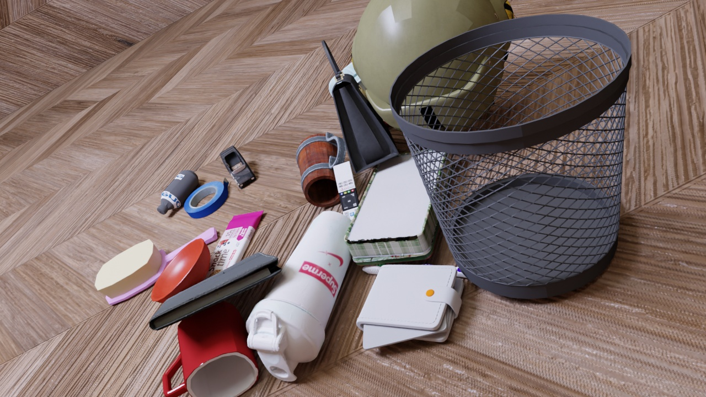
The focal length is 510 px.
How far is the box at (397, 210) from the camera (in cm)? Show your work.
Edges: (392, 158), (392, 263)
Actual size across the view ≈ 14.8 cm
Size in pixels = 263 - 158 = 105 px
Distance = focal length * actual size / size in pixels = 510 * 14.8 / 105 = 71.9 cm
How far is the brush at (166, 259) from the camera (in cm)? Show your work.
Edges: (108, 303), (214, 227)
Actual size across the view ≈ 23.5 cm
Size in pixels = sqrt((214 - 108)^2 + (303 - 227)^2) = 130 px
Distance = focal length * actual size / size in pixels = 510 * 23.5 / 130 = 92.2 cm
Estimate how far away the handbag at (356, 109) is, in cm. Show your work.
Edges: (321, 41), (377, 165)
Actual size across the view ≈ 21.9 cm
Size in pixels = sqrt((377 - 321)^2 + (165 - 41)^2) = 136 px
Distance = focal length * actual size / size in pixels = 510 * 21.9 / 136 = 82.1 cm
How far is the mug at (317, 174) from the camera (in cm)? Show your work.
Edges: (320, 134), (320, 207)
Actual size across the view ≈ 12.2 cm
Size in pixels = 207 - 134 = 73 px
Distance = focal length * actual size / size in pixels = 510 * 12.2 / 73 = 85.2 cm
